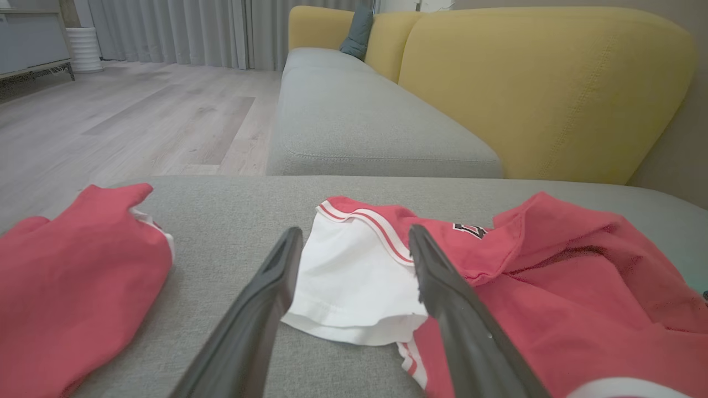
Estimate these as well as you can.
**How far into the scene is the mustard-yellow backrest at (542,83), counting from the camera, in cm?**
About 60.3 cm from the camera.

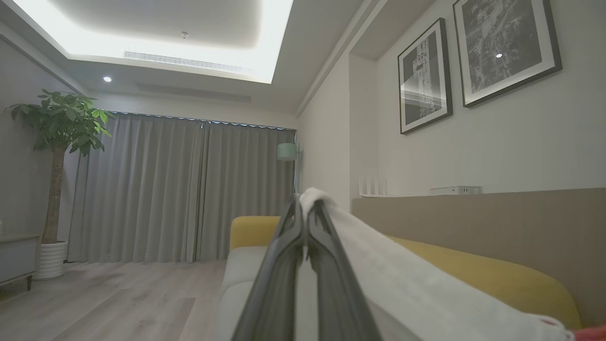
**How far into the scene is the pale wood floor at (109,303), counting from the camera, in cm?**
About 180.5 cm from the camera.

